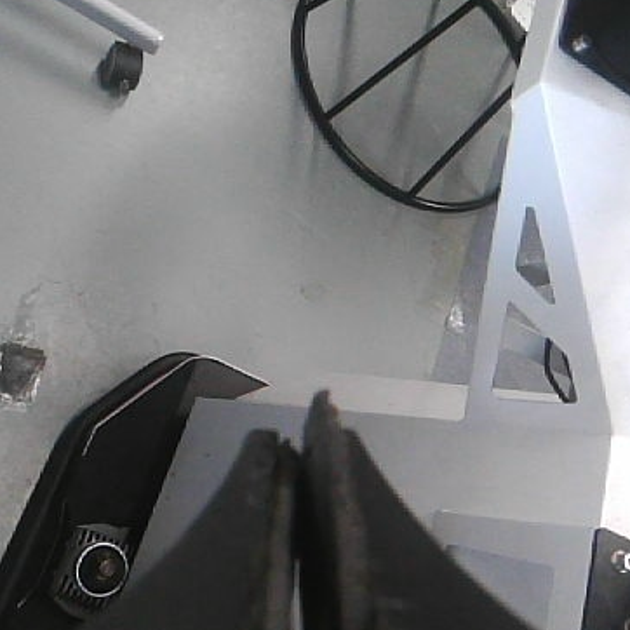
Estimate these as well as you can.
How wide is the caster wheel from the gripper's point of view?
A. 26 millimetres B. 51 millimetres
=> B.
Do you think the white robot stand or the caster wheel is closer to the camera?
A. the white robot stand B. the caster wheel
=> A.
